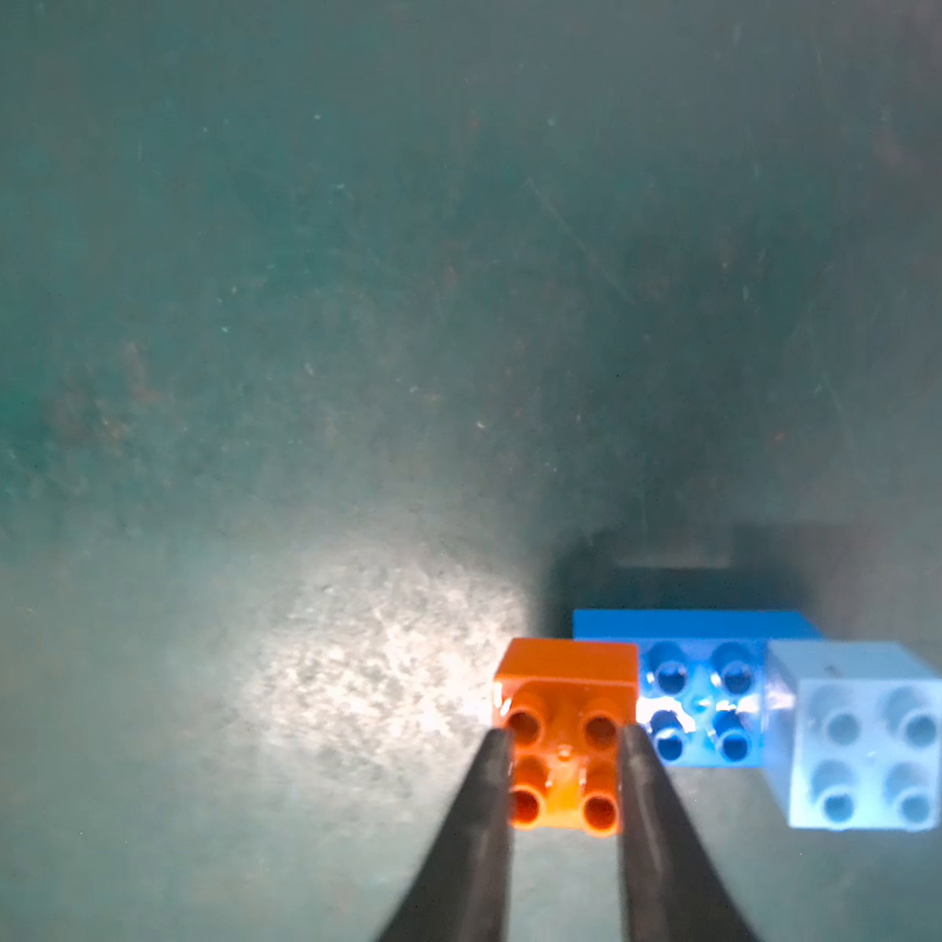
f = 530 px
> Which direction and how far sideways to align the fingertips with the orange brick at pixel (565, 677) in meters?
0.004 metres right
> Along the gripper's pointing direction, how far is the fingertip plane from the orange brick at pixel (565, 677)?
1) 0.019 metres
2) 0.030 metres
1)
